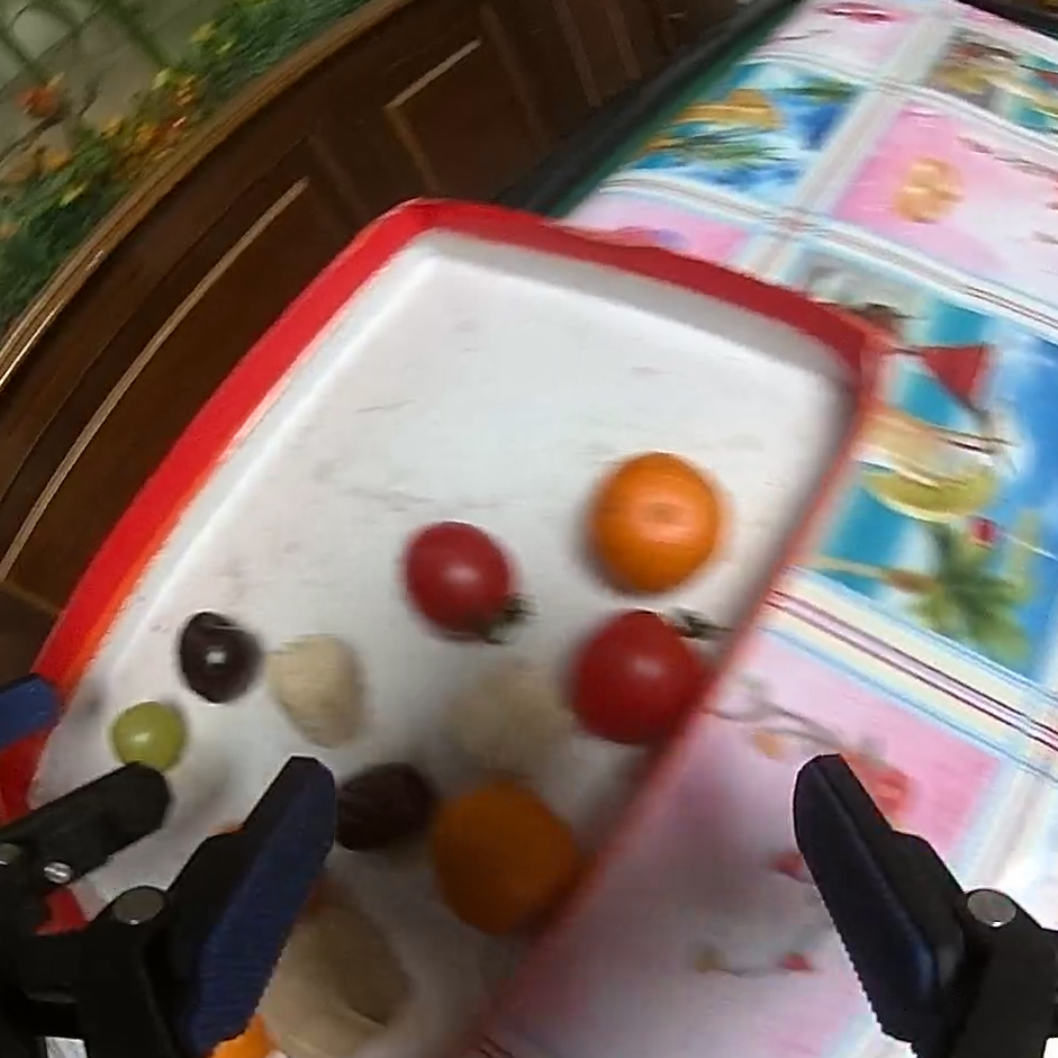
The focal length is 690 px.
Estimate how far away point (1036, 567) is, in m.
0.16
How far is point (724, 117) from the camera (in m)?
0.27
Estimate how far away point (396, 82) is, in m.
0.82
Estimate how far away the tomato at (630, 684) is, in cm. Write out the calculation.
Actual span ≈ 3.1 cm
Edge pixels: (593, 734), (674, 628)
Span in pixels = √((674 - 593)² + (734 - 628)²) = 133 px
Distance from the camera = focal length · actual span / span in pixels = 690 · 3.1 / 133 = 16.1 cm
